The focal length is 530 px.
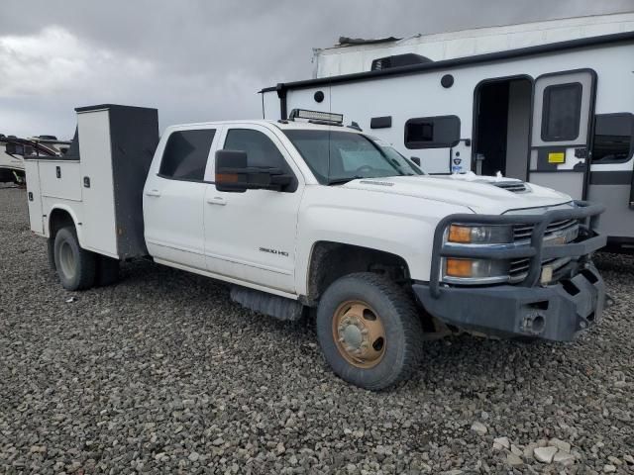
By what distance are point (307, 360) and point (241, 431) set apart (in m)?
1.08

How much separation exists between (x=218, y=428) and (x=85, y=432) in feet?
2.54

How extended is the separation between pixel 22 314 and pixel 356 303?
365 cm

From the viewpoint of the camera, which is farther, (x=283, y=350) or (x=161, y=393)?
(x=283, y=350)

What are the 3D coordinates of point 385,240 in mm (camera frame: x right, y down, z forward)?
(431, 22, 3352)

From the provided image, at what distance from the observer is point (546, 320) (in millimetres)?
3045

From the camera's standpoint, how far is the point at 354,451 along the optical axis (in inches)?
116

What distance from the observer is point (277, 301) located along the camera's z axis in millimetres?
4309

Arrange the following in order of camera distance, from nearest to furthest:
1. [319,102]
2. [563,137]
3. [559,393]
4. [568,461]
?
[568,461] → [559,393] → [563,137] → [319,102]

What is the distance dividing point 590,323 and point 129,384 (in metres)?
3.10

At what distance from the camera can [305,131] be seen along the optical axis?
4492mm

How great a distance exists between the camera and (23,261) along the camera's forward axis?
7957 mm

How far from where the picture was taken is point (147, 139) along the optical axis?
5.61 metres

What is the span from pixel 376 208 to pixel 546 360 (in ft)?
6.15

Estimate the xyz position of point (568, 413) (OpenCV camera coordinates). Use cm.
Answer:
(156, 110, 333)

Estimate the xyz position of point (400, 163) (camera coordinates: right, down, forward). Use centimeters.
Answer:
(75, -67, 482)

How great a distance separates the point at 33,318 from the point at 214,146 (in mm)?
2497

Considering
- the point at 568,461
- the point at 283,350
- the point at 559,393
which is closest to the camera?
the point at 568,461

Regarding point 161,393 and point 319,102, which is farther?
point 319,102

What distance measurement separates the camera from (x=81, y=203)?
583cm

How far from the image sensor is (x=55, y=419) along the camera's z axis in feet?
10.8

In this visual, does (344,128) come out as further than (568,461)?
Yes

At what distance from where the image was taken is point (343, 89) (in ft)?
25.8
